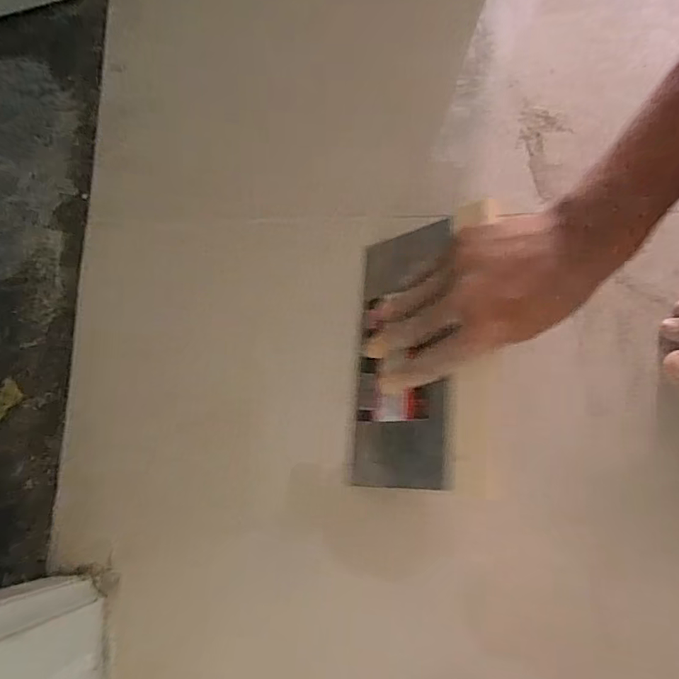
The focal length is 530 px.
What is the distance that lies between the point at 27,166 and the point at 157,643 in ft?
1.673

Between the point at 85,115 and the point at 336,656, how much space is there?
647mm

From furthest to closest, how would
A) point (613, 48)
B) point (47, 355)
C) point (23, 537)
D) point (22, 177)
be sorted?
point (613, 48), point (22, 177), point (47, 355), point (23, 537)

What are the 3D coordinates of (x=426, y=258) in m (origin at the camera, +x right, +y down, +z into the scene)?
(0.062, -0.058, 0.383)

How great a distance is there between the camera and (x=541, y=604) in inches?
25.66

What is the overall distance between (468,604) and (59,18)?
2.664 ft

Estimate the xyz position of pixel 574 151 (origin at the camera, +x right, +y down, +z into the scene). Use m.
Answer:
(0.212, -0.170, 0.492)

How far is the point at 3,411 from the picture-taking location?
1.369ft

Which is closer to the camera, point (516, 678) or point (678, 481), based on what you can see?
point (678, 481)

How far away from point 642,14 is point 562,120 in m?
0.166

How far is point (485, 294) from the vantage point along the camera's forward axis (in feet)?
1.046

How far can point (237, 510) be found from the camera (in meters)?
0.694

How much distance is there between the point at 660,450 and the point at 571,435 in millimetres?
65

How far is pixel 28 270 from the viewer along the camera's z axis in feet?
1.490

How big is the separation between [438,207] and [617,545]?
1.003 ft

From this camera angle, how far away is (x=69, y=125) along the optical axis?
505 mm

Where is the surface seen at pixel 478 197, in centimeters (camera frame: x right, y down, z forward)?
(12.2, -12.5, 47.5)

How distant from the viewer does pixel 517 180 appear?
1.598 feet

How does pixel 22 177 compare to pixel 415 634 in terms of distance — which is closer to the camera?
pixel 22 177

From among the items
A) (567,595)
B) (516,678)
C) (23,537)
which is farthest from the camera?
(567,595)

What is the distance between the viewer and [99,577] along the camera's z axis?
35.5 cm

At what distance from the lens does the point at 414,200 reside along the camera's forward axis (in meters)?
0.469
